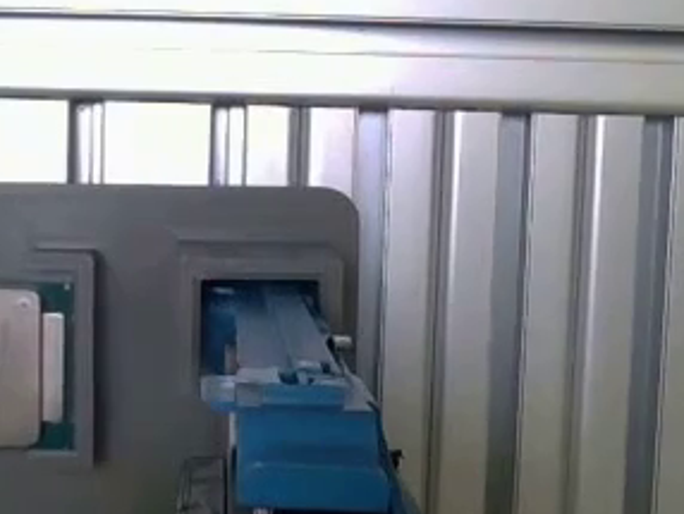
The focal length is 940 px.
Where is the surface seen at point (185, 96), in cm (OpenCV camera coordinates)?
(-4.3, -4.4, 25.5)

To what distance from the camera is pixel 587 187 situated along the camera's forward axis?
0.274 metres

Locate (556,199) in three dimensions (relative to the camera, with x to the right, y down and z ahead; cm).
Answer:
(5.9, -1.7, 27.3)

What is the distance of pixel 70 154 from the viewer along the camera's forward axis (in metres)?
0.252

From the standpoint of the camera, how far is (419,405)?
27.4 cm

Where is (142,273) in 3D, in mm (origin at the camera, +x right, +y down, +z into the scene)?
(-54, 4, 250)

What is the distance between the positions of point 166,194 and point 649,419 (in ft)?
0.499

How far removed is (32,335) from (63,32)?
84mm

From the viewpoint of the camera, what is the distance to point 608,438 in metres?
0.283

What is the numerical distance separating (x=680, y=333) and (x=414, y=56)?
109mm

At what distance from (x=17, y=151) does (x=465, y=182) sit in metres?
0.125

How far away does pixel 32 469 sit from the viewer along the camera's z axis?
0.253 meters

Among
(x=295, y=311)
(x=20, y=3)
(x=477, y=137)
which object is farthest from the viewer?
(x=477, y=137)

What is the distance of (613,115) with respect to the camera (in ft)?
0.895

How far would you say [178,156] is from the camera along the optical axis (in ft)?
0.839

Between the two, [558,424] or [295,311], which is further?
[558,424]

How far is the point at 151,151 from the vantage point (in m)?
0.255

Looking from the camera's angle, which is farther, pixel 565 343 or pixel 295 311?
pixel 565 343

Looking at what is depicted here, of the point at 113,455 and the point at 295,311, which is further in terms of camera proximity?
the point at 113,455

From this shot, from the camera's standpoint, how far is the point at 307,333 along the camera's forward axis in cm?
17.7

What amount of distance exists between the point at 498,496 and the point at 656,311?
6.9cm

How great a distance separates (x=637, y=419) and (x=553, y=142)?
0.273ft

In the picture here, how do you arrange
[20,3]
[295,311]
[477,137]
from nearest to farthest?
[295,311] < [20,3] < [477,137]
